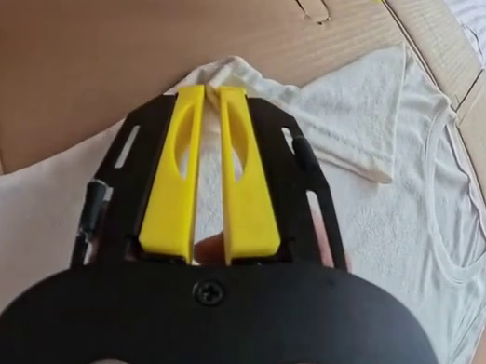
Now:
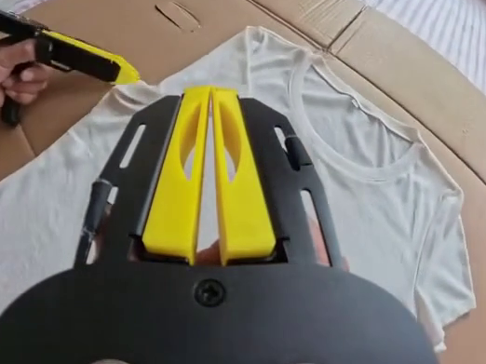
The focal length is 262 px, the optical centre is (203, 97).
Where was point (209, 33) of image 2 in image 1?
[345, 35]
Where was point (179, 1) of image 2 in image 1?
out of view
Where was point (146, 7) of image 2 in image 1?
out of view
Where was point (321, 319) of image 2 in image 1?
on the gripper
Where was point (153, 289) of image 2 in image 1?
on the gripper
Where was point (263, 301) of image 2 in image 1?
on the gripper
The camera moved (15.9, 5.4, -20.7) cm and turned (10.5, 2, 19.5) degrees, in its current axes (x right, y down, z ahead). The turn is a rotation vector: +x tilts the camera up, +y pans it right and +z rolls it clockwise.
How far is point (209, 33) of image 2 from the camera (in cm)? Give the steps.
In image 1: (345, 35)
Lens distortion: too large to triangulate
Estimated depth ≈ 59.7 cm
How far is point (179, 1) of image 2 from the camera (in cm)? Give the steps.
In image 1: out of view, so can't triangulate
Estimated depth ≈ 66.6 cm
